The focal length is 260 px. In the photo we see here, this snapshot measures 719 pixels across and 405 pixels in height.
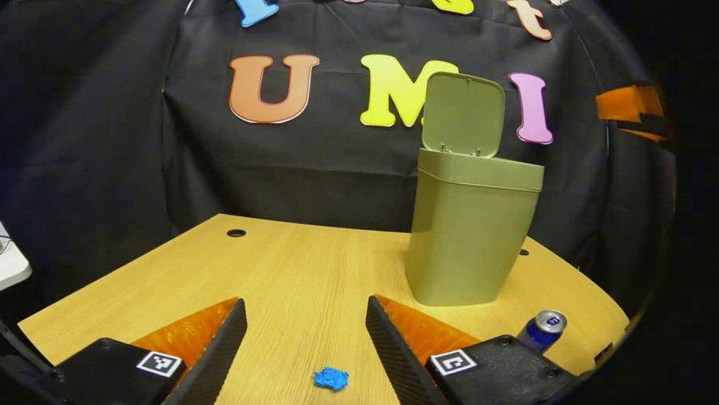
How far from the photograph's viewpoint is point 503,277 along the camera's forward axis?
1.206 feet

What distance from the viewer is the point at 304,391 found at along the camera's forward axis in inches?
7.81

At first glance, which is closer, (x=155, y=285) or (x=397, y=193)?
(x=155, y=285)

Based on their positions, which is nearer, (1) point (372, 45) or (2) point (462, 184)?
(2) point (462, 184)

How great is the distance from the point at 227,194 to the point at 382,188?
1.592 ft

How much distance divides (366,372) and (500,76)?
1.08 m

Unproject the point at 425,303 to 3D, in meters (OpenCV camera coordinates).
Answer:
(0.118, 0.190, 0.387)

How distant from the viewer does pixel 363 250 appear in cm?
58.8

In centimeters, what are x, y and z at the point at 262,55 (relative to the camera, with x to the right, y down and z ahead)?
(-29.0, -55.3, 65.4)

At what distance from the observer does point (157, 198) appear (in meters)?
0.65

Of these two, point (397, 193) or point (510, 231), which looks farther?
point (397, 193)

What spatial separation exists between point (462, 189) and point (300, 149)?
52.8cm

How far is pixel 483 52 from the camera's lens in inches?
28.81

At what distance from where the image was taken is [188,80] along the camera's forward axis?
2.042 feet

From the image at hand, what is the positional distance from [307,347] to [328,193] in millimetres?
537

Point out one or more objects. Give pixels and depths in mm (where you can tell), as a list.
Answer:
- garbage bin [473, 232]: 341 mm
- pop can [543, 327]
- crumpled paper [330, 379]: 214 mm

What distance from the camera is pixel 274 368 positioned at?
224 millimetres

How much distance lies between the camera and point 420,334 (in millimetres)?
106
